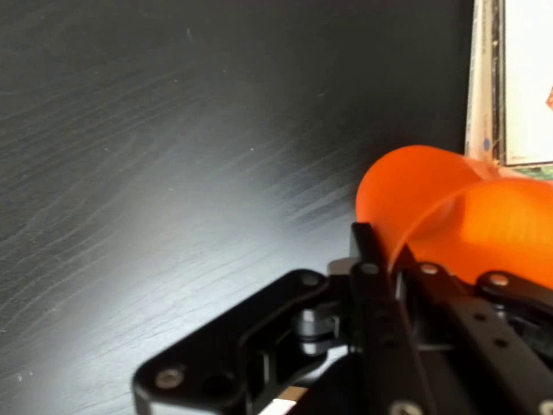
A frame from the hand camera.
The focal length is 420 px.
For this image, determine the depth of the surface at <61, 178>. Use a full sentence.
The surface at <61, 178> is at a depth of 24 cm.
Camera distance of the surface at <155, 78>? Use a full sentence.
The distance between the lens and the surface at <155, 78> is 23 cm.
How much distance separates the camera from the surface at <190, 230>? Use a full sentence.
The surface at <190, 230> appears at a camera distance of 24 cm.
